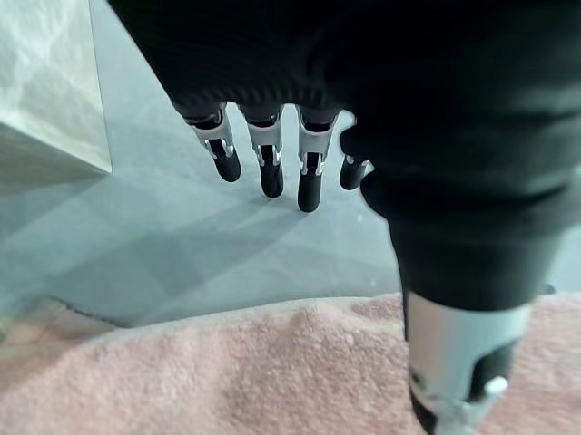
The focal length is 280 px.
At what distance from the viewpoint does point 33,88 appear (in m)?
0.140

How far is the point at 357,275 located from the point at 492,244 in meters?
0.154

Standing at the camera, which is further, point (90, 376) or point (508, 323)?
point (90, 376)

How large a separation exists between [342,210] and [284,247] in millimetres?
50

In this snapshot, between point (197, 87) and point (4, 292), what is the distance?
0.222 meters

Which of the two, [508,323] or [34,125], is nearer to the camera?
[508,323]

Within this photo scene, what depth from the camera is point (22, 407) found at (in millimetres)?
140

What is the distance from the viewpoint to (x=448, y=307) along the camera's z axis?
2.78 inches

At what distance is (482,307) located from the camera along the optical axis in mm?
65

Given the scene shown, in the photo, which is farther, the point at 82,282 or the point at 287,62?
the point at 82,282

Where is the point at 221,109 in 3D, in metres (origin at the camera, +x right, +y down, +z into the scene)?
(-0.030, -0.050, 0.113)

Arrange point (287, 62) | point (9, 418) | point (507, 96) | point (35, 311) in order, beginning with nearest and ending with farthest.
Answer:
1. point (507, 96)
2. point (287, 62)
3. point (9, 418)
4. point (35, 311)

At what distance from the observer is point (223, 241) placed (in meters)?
0.203

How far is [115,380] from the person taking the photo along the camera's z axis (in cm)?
15.2

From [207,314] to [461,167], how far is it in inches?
7.39

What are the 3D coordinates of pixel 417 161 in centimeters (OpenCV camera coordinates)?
(2.3, -1.4, 5.4)

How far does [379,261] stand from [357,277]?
0.067 ft

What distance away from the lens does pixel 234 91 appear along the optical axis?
0.261 feet

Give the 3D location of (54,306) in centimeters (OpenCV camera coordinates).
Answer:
(-16.3, 4.8, 19.0)

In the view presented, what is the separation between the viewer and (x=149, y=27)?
2.50 inches

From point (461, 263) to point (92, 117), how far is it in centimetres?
22.9

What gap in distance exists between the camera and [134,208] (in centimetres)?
20.0

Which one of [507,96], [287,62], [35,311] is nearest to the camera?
[507,96]
